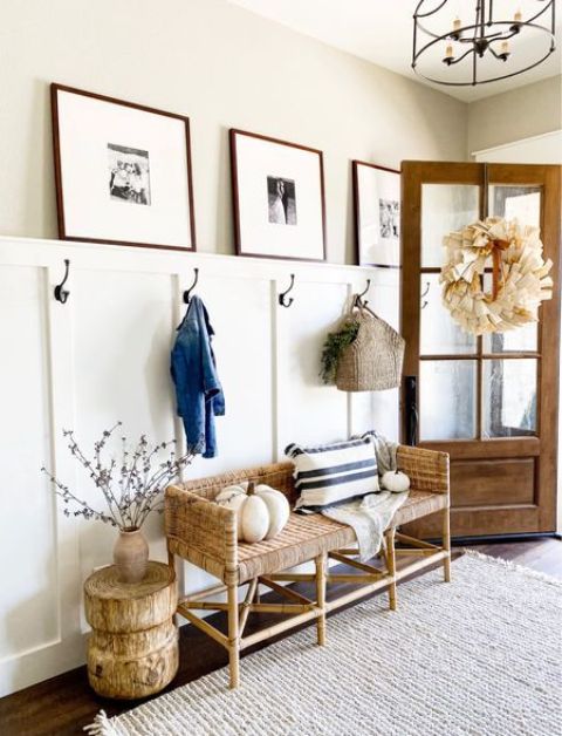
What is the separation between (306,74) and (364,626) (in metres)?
2.62

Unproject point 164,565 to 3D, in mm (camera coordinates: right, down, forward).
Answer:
(-447, 757, 2225)

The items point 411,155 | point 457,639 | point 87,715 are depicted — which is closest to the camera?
point 87,715

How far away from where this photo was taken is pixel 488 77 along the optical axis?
3.48 m

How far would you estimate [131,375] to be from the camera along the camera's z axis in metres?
2.32

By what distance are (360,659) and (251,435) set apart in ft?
3.42

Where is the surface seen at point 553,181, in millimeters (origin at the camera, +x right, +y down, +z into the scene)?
(1522, -1044, 3242)

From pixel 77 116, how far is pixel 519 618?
2.71 m

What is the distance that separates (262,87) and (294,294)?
984 mm

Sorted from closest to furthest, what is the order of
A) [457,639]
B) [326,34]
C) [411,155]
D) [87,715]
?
[87,715], [457,639], [326,34], [411,155]

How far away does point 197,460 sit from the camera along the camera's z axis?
2.52 metres

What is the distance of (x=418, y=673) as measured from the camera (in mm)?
2109

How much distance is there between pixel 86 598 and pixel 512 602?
1842 mm

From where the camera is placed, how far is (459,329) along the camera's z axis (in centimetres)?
329

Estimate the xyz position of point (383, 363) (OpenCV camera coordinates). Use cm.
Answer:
(51, -2, 290)

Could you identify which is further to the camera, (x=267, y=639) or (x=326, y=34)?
(x=326, y=34)

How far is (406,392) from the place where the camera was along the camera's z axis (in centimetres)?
321

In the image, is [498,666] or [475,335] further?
[475,335]

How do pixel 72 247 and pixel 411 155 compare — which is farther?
pixel 411 155

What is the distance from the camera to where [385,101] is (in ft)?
10.8

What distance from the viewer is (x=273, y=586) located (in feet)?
8.33

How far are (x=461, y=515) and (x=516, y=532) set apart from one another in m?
0.37

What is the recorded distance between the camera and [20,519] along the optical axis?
2080mm
